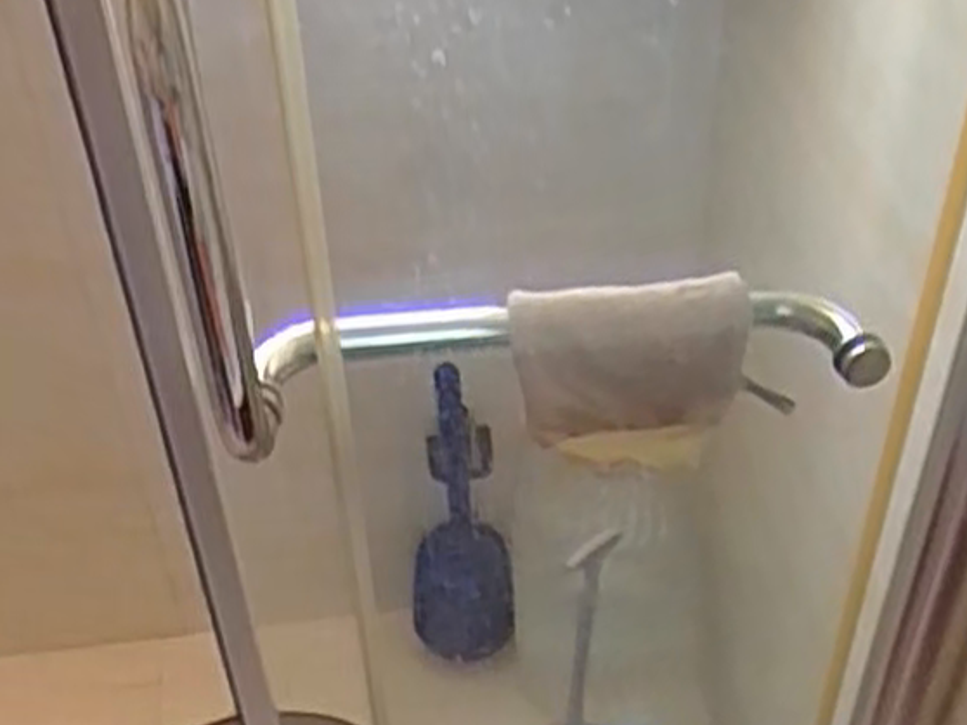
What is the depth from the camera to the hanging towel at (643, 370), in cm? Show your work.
Edge pixels: (507, 329), (751, 329)
True size across the view ≈ 15.1 cm
Size in the image = 751 - 507 = 244 px
Focal length ≈ 1270 px
Distance = focal length * true size / size in the image = 1270 * 15.1 / 244 = 78.6 cm
